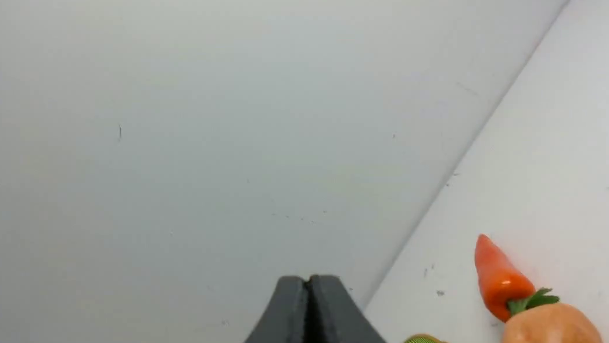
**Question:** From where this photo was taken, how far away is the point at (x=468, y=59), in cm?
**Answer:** Estimated at 69.9 cm.

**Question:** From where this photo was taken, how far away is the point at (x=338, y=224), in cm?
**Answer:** Estimated at 70.6 cm.

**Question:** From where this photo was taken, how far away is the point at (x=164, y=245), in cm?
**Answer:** Estimated at 66.6 cm.

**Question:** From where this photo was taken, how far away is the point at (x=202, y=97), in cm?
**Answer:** Estimated at 65.7 cm.

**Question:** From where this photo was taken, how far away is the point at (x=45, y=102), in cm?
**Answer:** Estimated at 63.0 cm.

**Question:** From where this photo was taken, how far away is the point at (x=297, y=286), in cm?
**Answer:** Estimated at 10.8 cm.

